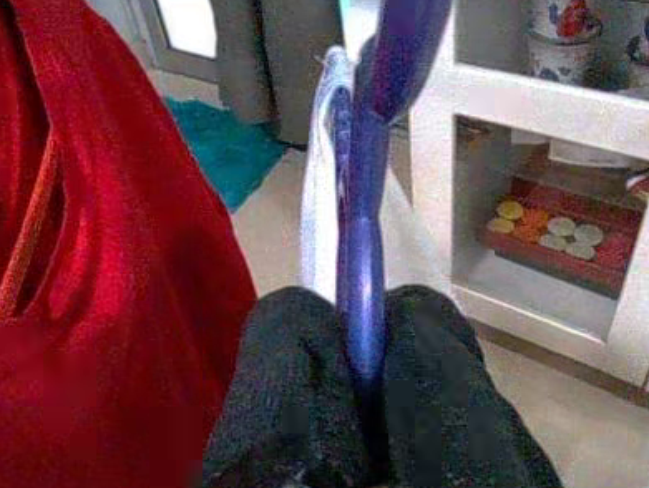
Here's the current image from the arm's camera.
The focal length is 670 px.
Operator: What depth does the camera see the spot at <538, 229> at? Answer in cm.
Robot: 99.5 cm
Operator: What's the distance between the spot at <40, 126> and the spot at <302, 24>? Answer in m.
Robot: 0.914 m
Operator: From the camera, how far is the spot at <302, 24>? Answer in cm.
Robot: 111.4 cm
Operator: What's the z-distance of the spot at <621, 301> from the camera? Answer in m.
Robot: 0.798 m
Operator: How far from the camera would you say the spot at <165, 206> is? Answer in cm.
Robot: 30.6 cm
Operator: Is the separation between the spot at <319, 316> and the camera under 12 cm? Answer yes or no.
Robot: yes
